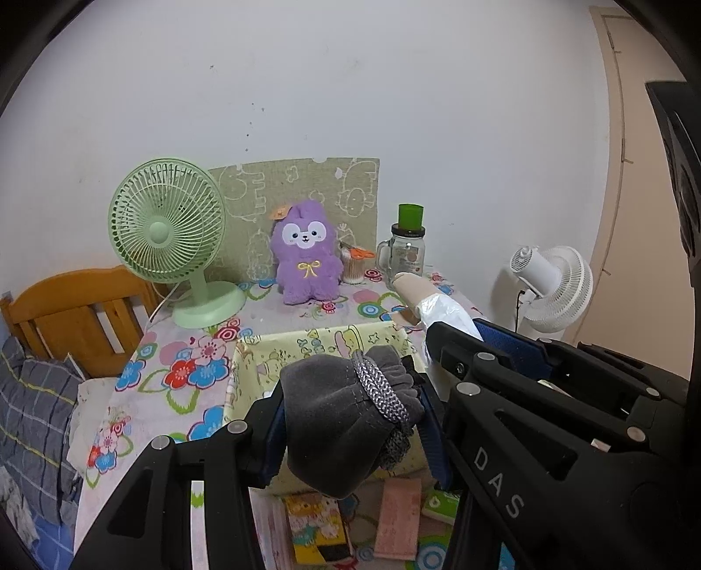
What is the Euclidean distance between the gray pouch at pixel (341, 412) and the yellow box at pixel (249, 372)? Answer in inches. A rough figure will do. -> 9in
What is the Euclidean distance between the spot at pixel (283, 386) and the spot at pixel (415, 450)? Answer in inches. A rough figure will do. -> 7in
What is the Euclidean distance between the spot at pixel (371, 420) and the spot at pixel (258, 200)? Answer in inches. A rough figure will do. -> 23in
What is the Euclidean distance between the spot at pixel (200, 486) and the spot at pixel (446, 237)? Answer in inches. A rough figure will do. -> 30in
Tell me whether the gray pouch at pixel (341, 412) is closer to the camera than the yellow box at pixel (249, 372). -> yes
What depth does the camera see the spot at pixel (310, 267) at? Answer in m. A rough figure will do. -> 0.52m
